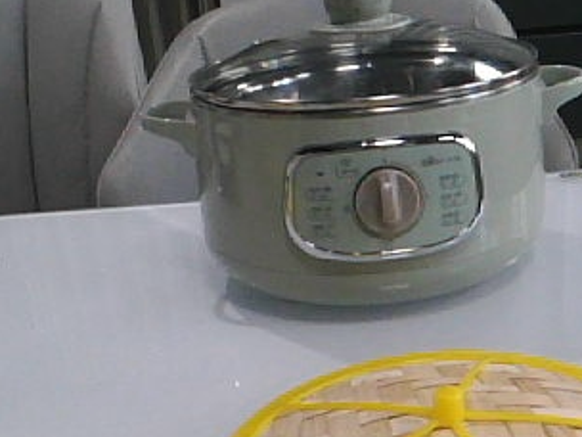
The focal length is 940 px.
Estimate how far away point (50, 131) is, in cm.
154.8
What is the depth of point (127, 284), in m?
0.713
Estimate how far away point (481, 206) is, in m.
0.590
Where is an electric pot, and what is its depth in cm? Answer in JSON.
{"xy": [368, 150], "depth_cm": 55.6}
